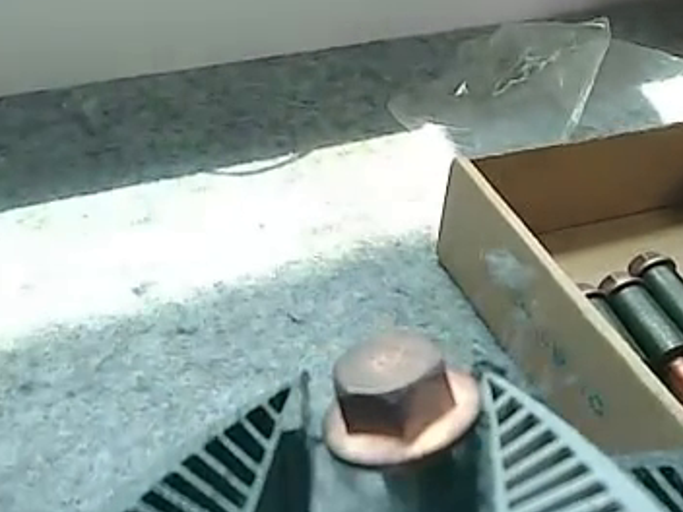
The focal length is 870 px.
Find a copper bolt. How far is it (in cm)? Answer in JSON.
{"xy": [406, 408], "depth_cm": 10.6}
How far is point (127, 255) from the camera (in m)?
0.35
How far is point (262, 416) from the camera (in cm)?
11.9
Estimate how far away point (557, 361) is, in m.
0.32
